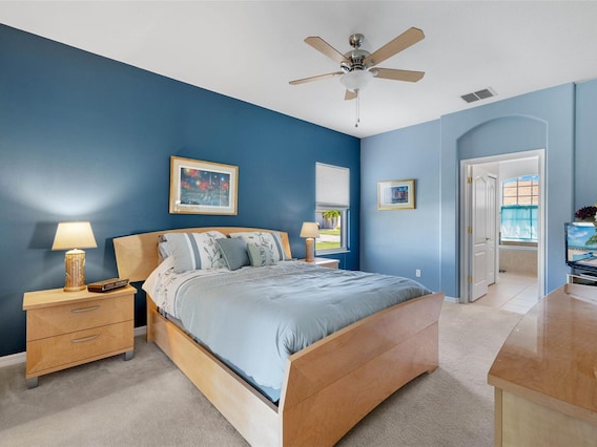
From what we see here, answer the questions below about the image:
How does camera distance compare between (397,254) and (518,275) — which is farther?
(518,275)

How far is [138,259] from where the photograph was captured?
291cm

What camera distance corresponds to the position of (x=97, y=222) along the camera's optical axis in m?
2.77

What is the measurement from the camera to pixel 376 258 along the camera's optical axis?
207 inches

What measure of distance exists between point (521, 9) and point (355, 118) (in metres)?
2.40

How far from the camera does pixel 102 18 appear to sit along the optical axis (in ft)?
7.44

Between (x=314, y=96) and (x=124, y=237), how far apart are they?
2688mm

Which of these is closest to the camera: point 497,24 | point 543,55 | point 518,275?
point 497,24

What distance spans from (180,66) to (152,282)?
2.18 m

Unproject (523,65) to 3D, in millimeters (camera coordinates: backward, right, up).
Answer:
(-2911, 2254, 1581)

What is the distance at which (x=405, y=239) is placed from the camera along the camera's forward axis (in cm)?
489

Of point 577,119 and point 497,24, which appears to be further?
point 577,119

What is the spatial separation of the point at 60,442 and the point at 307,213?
11.9 ft

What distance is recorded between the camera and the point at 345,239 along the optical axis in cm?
534

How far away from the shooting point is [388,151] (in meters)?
5.08

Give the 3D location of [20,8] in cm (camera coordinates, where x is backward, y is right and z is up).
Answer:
(-217, -208, 161)

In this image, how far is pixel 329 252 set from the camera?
5.04 meters

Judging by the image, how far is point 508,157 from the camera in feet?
12.8

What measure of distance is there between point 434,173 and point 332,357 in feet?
12.9

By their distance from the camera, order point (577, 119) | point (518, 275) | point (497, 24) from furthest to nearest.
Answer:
1. point (518, 275)
2. point (577, 119)
3. point (497, 24)

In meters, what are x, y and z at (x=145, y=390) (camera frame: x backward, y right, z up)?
(-2.05, -1.08, -1.18)

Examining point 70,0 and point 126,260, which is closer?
point 70,0

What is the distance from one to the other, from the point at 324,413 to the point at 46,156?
9.76ft
